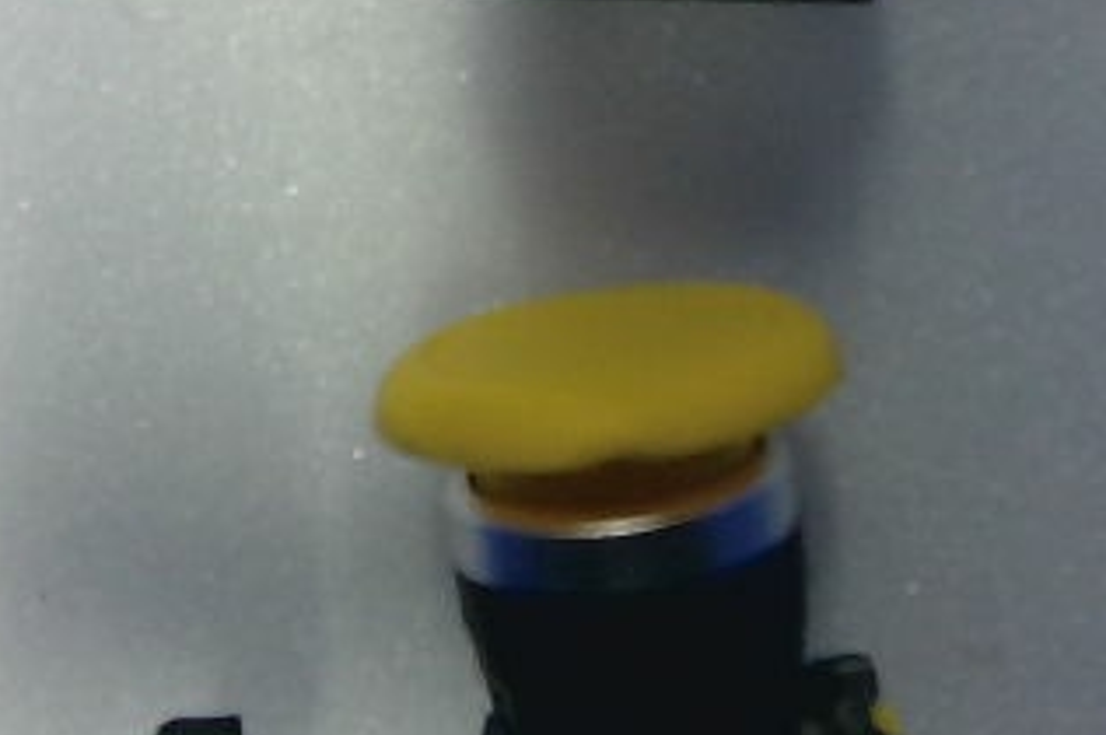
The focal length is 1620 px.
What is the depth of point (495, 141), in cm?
15.5
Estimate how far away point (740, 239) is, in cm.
15.6
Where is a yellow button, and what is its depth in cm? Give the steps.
Location: (572, 383)
Edges: (380, 402), (836, 353)
Size in pixels = √((836 - 380)² + (402 - 353)²) = 459 px
Actual size ≈ 4.1 cm
Distance from the camera = focal length × actual size / size in pixels = 1620 × 4.1 / 459 = 14.5 cm
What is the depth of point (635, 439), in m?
0.13
